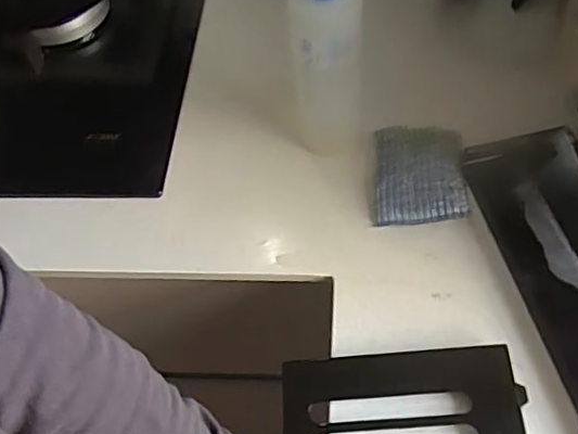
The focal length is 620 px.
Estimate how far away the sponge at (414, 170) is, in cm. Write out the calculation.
Endpoints: (420, 127), (420, 225)
Actual span ≈ 9.8 cm
Span in pixels = 225 − 127 = 98 px
Distance = focal length × actual span / span in pixels = 620 × 9.8 / 98 = 62.0 cm
